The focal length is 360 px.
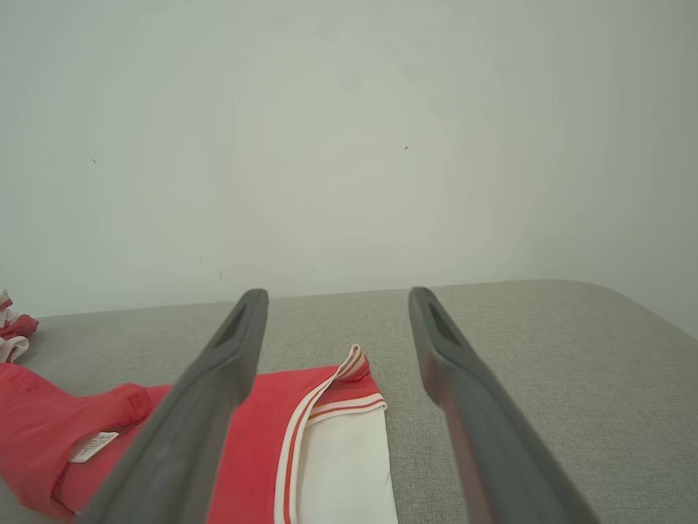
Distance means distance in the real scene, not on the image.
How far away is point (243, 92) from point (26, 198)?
466 mm

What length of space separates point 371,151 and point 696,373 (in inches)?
20.08

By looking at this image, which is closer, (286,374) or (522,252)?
(286,374)

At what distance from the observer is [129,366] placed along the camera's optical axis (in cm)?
40.2

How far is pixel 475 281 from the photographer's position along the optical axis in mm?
656

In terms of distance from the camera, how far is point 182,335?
46.4cm

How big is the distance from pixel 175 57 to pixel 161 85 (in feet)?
0.167

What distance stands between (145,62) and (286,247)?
37.8 centimetres

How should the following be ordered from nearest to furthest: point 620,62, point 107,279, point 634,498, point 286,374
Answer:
1. point 634,498
2. point 286,374
3. point 620,62
4. point 107,279

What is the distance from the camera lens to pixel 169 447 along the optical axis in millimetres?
61

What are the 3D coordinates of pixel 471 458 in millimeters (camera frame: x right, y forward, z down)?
(23, 64, 37)

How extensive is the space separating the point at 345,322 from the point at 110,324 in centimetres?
38.2

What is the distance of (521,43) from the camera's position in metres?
0.568

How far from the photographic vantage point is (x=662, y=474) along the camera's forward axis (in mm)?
213

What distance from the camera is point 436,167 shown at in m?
0.623

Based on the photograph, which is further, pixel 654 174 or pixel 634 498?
pixel 654 174

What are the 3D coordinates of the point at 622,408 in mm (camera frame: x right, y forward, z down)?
(215, 267, 115)

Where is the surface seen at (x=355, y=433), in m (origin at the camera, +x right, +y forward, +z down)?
(0.005, 0.267, 0.132)

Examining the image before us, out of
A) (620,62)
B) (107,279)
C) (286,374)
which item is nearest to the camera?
(286,374)

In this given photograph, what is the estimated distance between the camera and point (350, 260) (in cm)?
67.0

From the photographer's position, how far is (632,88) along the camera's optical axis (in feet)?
1.848

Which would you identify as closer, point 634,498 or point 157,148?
point 634,498

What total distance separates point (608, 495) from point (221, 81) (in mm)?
704
